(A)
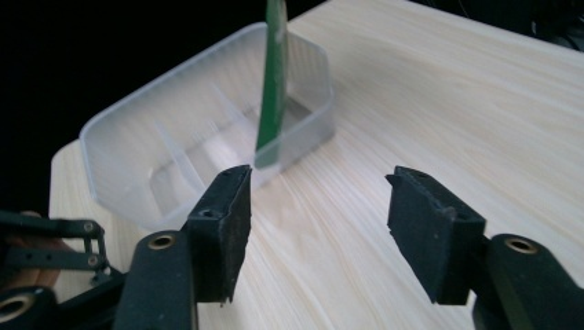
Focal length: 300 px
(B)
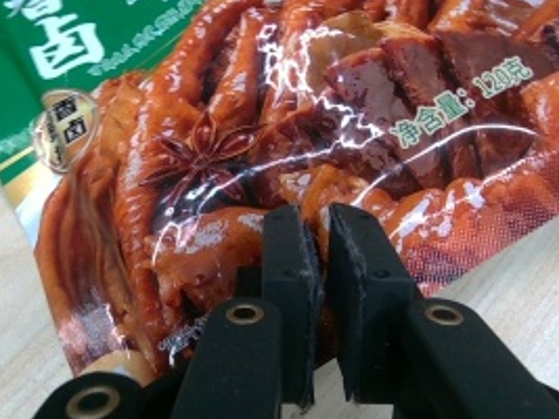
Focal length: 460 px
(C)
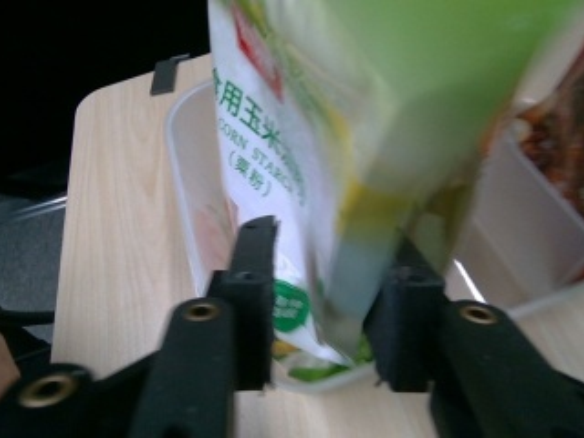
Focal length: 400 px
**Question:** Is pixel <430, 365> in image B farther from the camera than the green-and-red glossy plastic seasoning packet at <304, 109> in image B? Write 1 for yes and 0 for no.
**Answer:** 0

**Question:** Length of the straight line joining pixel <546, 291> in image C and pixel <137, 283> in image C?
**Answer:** Somewhere around 22.7 centimetres.

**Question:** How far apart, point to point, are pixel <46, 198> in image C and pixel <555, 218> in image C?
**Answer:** roughly 131.7 centimetres

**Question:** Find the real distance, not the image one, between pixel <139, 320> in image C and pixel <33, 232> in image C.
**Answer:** Estimated: 110.5 centimetres.

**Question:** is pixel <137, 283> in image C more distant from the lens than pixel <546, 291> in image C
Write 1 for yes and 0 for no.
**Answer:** 1

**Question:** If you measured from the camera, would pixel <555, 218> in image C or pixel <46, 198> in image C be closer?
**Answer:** That's pixel <555, 218> in image C.

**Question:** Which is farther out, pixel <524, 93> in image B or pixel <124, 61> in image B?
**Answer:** Pixel <124, 61> in image B, I'd say.

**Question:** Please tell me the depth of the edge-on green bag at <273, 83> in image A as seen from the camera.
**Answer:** Somewhere near 24.7 centimetres.

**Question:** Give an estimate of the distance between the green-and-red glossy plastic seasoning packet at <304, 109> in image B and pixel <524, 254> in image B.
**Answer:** Estimated: 7.2 centimetres.

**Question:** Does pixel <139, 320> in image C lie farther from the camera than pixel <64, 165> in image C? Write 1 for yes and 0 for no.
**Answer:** 0

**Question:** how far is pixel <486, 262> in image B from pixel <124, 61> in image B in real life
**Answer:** roughly 11.9 centimetres

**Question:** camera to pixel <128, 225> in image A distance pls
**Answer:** 33.4 centimetres.

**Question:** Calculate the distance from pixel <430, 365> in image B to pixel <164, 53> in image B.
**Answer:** It's about 11.3 centimetres.

